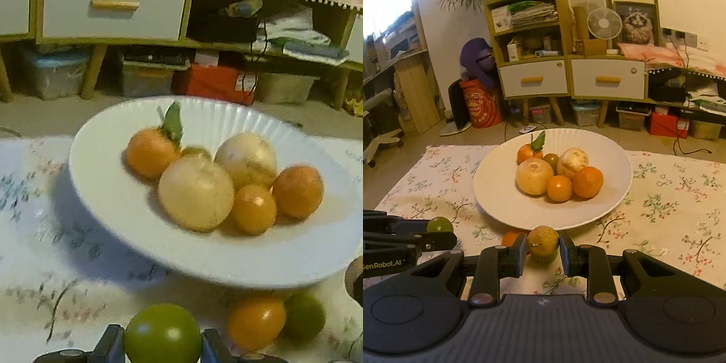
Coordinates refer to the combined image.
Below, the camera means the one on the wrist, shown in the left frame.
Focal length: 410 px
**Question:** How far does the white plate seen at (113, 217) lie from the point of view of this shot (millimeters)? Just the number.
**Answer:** 228

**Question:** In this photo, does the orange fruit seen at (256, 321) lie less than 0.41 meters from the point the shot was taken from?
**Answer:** yes

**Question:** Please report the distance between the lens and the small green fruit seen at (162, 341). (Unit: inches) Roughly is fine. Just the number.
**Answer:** 5

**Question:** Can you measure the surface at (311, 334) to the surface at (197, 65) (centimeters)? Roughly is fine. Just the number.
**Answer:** 102

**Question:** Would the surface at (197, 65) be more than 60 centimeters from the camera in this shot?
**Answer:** yes

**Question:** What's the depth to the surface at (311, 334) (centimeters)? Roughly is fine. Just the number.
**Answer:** 22

